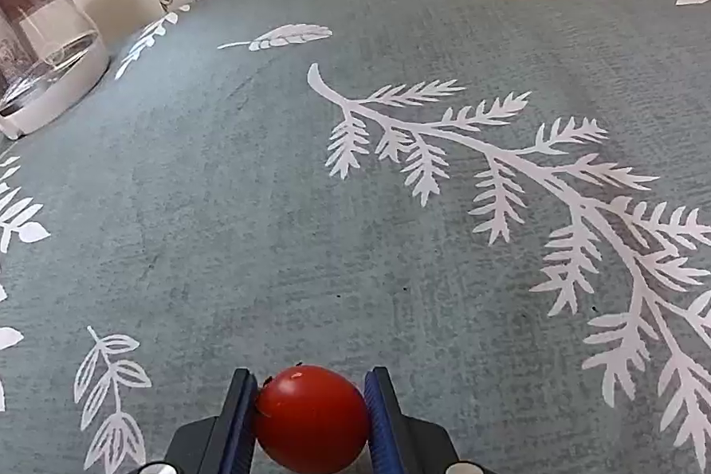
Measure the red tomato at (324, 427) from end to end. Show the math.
Actual size ~ 2.8 cm
Opposite edges: (258, 394), (362, 446)
Apparent size = sqrt((362 - 258)**2 + (446 - 394)**2) = 116 px
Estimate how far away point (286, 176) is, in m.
0.220
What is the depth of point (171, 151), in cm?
27.7
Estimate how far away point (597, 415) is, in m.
0.107
